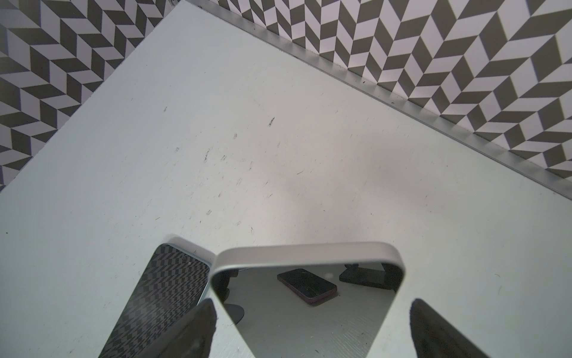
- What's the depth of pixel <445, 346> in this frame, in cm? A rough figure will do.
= 7
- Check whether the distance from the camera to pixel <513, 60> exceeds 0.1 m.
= yes
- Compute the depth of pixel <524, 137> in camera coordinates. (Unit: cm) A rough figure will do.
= 26
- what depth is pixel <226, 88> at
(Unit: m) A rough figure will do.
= 0.29
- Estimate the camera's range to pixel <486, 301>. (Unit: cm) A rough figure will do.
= 22
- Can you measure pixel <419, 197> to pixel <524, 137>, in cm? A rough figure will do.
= 16
